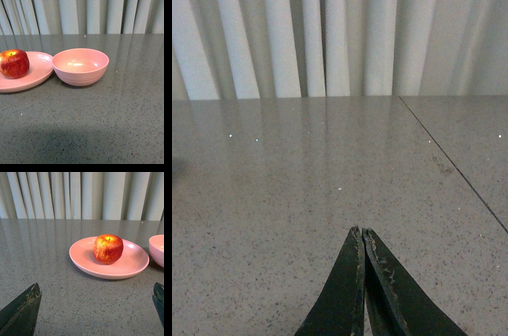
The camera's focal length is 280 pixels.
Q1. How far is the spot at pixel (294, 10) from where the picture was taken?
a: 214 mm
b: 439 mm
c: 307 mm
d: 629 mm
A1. d: 629 mm

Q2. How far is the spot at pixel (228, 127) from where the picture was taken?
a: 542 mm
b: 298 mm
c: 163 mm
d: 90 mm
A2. a: 542 mm

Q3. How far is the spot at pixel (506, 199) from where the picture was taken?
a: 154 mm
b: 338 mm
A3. b: 338 mm

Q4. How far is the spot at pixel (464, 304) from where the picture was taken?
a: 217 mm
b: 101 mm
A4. a: 217 mm

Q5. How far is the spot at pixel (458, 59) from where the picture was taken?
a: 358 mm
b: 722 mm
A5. b: 722 mm

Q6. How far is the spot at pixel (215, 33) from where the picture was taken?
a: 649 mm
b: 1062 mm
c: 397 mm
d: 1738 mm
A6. a: 649 mm

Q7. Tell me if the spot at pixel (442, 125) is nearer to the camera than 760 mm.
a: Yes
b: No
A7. a: Yes

